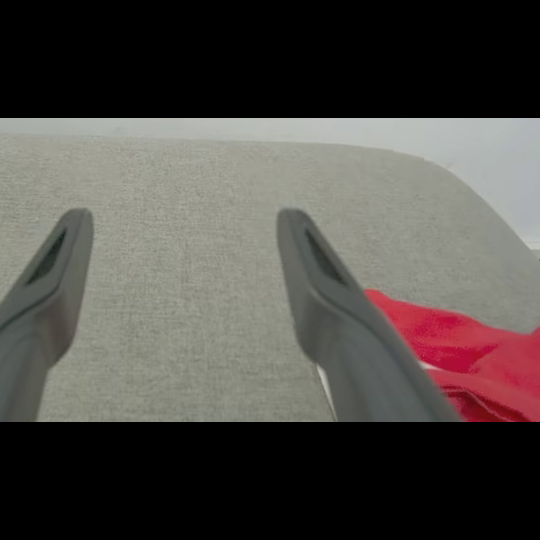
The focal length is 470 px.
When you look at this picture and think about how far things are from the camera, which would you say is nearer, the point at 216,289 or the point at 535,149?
The point at 216,289
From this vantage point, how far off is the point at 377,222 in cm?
~35.6 cm
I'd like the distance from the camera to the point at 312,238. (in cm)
~10.1 cm
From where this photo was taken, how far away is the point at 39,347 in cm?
~7.3 cm
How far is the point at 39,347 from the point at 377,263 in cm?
~27.1 cm
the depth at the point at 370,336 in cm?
~8.2 cm
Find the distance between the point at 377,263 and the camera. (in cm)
~32.2 cm
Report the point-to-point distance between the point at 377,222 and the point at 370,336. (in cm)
~28.5 cm
